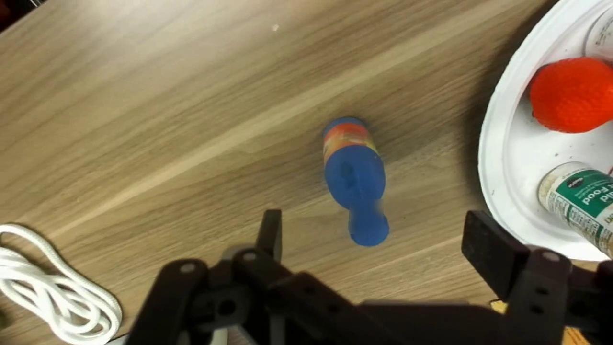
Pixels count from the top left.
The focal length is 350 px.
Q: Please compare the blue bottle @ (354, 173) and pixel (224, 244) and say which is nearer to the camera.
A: blue bottle @ (354, 173)
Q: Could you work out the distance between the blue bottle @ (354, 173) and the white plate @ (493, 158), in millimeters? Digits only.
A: 114
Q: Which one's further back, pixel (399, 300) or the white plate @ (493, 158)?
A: pixel (399, 300)
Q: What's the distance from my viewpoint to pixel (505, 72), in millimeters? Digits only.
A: 206
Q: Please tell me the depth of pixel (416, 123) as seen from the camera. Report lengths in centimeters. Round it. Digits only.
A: 24
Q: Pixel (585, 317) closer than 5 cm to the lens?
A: no
